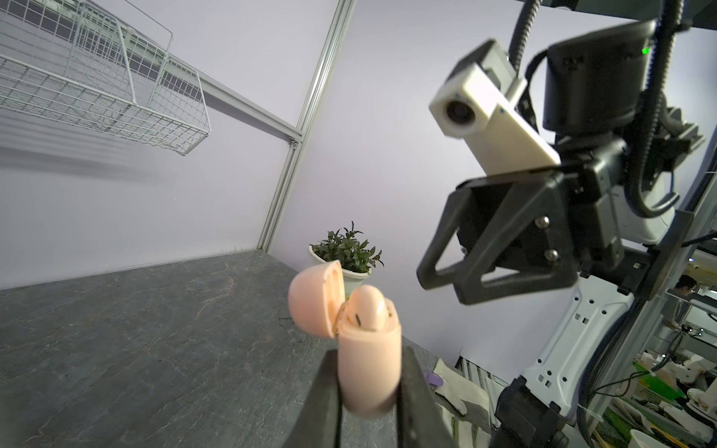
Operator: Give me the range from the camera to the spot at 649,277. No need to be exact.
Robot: 36 cm.
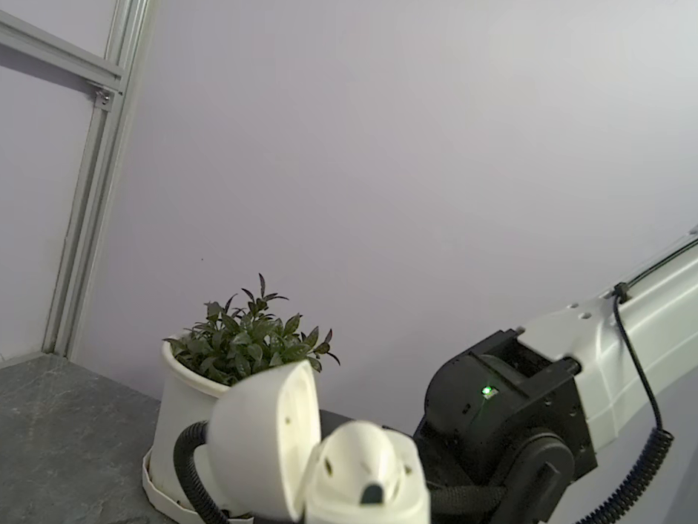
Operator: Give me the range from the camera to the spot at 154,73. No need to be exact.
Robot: 74 cm.
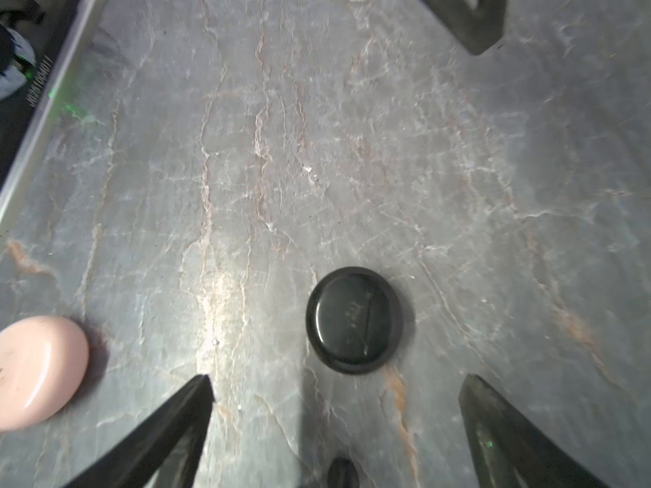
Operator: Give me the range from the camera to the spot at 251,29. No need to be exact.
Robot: 22 cm.
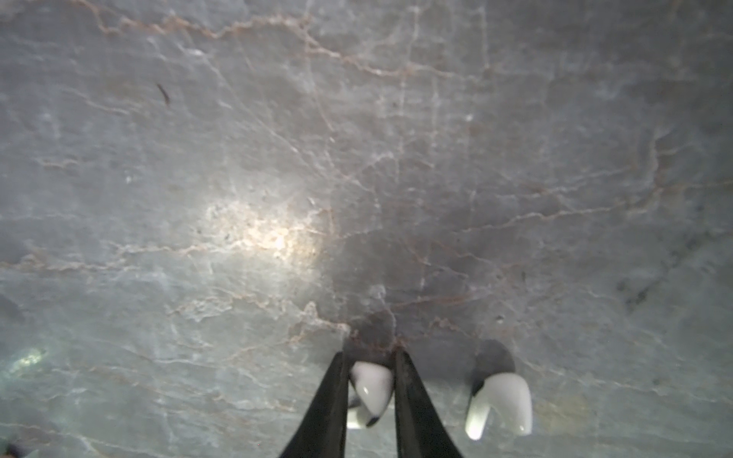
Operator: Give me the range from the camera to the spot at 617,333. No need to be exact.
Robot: 9 cm.
